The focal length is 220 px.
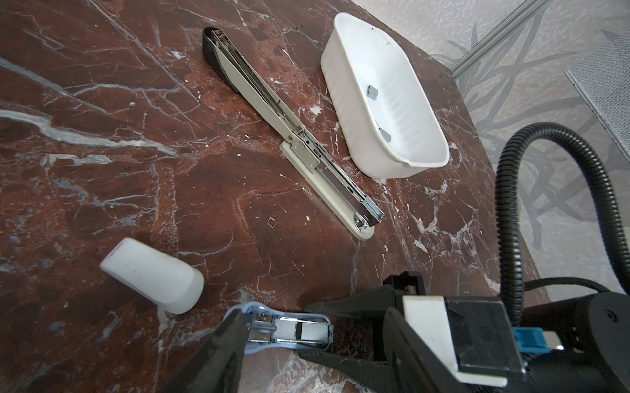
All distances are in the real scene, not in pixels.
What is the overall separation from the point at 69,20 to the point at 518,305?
396mm

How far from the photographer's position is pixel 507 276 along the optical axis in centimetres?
12.3

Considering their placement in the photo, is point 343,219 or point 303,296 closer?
point 303,296

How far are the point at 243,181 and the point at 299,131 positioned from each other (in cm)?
8.4

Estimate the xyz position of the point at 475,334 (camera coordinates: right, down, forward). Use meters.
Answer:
(0.075, 0.061, 0.102)

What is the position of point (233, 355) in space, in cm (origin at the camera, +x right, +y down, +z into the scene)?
(-3.0, 5.5, 8.1)

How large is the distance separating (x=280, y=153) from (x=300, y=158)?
2.4cm

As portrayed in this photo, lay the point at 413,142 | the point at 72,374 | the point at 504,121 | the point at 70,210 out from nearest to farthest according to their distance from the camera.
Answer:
1. the point at 72,374
2. the point at 70,210
3. the point at 413,142
4. the point at 504,121

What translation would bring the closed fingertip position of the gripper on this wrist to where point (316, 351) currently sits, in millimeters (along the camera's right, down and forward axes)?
(3, 75, 96)

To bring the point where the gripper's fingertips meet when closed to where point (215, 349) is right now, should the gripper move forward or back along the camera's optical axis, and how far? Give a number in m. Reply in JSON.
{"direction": "back", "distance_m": 0.024}

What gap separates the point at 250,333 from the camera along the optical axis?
16.5 cm

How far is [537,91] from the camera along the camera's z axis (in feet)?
1.95

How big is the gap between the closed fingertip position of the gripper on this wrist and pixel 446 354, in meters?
0.07

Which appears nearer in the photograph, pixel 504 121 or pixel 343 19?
pixel 343 19

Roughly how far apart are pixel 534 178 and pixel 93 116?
2.831 ft

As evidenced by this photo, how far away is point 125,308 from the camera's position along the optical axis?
14.9 cm

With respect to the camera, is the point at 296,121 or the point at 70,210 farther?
the point at 296,121

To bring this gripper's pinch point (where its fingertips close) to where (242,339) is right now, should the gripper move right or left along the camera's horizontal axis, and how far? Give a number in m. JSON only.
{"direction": "left", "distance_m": 0.029}

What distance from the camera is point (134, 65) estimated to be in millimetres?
213

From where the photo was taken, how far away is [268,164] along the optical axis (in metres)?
0.25

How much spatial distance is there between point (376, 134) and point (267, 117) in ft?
0.42

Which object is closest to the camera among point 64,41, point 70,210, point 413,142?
point 70,210

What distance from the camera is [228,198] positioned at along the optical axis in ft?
0.69

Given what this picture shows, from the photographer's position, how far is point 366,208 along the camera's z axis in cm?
25.1

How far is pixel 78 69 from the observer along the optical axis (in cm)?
18.8

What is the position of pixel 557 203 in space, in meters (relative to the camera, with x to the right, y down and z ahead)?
(0.600, 0.019, 0.543)

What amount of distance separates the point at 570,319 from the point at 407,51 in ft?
2.11
